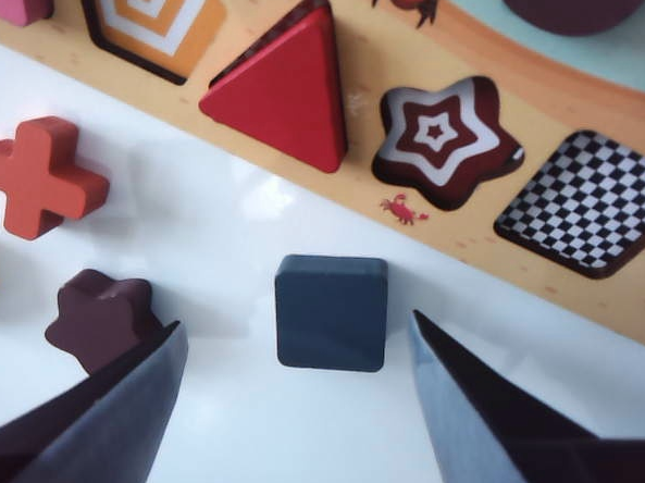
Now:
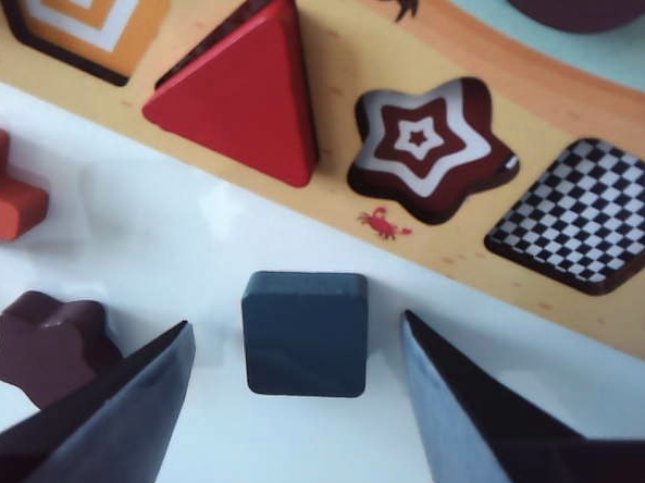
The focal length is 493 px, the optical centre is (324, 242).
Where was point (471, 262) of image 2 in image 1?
[482, 246]
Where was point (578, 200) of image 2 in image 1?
[578, 189]
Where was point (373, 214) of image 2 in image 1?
[394, 201]
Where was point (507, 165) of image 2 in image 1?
[514, 157]
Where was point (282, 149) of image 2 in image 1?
[316, 138]
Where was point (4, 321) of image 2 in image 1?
[66, 293]
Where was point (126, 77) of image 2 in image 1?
[184, 78]
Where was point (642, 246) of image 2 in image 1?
[638, 233]
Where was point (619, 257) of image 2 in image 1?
[618, 243]
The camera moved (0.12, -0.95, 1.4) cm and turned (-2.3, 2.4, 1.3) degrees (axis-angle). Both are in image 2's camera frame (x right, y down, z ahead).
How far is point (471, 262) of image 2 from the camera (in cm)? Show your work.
In image 1: (482, 246)
Lens distortion: small
Corrected for the turn = (482, 246) rotated by (2.3, -2.4, -1.3) degrees = (459, 223)
Parallax in y = 223 - 262 = -39 px
Pixels from centre = 223 - 242 = -19 px
Depth = (focal length * move down - pixels from centre * move ahead) / parallax = (493 * (-0.95) - (-19) * 1.4) / (-39) = (-468.35 - (-26.6)) / (-39) = -441.75 / (-39) = 11.3 cm
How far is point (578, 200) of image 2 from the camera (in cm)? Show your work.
In image 1: (578, 189)
Lens distortion: small
Corrected for the turn = (578, 189) rotated by (2.3, -2.4, -1.3) degrees = (552, 165)
Parallax in y = 165 - 200 = -35 px
Pixels from centre = 165 - 242 = -77 px
Depth = (focal length * move down - pixels from centre * move ahead) / parallax = (493 * (-0.95) - (-77) * 1.4) / (-35) = (-468.35 - (-107.8)) / (-35) = -360.55 / (-35) = 10.3 cm
